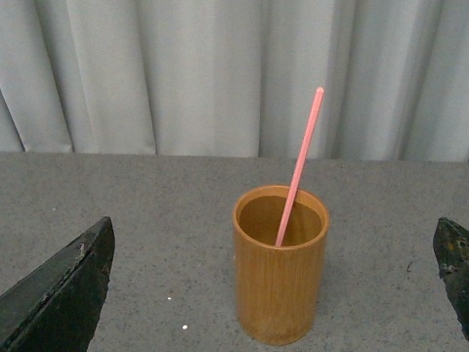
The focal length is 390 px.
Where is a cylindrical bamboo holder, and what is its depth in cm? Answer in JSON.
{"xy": [279, 283], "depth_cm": 32.2}
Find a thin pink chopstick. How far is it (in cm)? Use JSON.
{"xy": [300, 164], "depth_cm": 35.5}
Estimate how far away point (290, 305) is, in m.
0.340
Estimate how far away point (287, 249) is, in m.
0.304
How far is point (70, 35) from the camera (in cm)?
56.2
